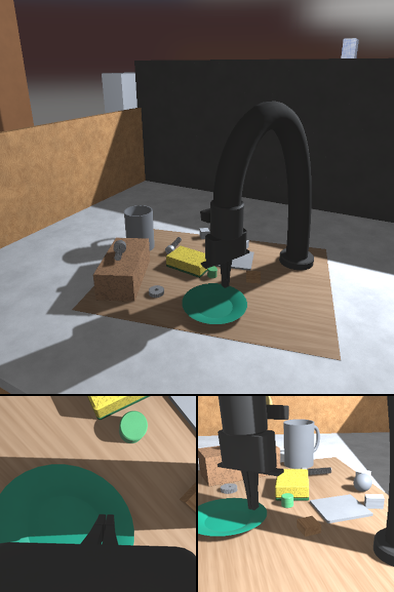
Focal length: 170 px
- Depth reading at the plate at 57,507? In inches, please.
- 7.0 in.
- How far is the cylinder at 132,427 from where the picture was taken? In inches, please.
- 5.5 in.
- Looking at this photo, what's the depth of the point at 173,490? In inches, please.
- 6.6 in.
